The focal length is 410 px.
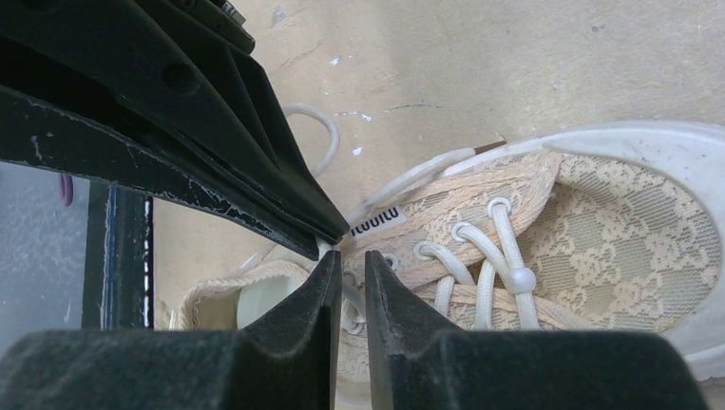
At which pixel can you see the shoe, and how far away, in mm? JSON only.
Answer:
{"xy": [630, 229], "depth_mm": 135}

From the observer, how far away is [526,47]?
0.21 meters

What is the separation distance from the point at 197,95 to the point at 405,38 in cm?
17.4

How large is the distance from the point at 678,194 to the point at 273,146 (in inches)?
5.28

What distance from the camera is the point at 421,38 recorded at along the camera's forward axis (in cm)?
24.5

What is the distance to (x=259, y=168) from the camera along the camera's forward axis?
12.8 centimetres

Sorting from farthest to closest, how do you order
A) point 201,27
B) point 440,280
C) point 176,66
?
point 440,280
point 201,27
point 176,66

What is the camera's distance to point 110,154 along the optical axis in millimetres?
108

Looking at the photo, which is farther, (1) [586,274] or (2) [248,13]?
(2) [248,13]

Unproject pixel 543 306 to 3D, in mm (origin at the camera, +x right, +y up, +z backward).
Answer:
(59, -33, -134)

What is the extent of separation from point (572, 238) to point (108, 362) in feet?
0.50

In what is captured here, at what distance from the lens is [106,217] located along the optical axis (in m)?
0.41

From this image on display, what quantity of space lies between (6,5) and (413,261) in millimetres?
129

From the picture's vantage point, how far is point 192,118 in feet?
0.37

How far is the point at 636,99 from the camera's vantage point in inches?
6.95

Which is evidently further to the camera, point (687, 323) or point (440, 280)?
point (440, 280)

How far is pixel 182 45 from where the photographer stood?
0.418 ft

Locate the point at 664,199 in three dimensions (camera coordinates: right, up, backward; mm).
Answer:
(90, 2, -124)
